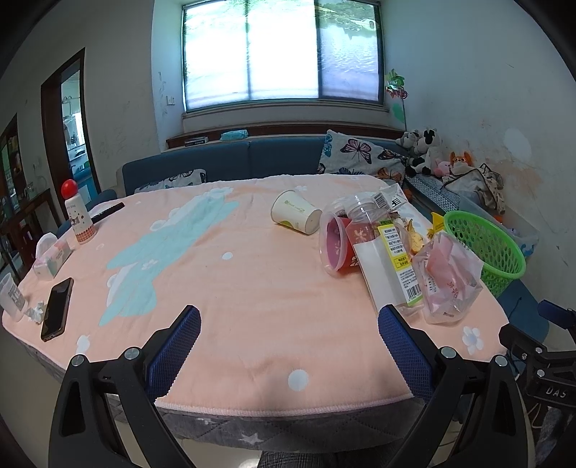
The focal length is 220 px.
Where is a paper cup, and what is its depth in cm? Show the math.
Location: (291, 210)
Edge pixels: (291, 227), (302, 198)
Apparent size = √((302 - 291)² + (227 - 198)²) = 31 px
True size ≈ 6.1 cm
Distance = focal length × true size / apparent size = 220 × 6.1 / 31 = 43.3 cm
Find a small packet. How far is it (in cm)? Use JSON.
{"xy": [446, 269], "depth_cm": 23.7}
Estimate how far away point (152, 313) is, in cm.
26.9
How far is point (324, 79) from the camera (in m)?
1.716
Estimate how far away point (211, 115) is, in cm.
178.0
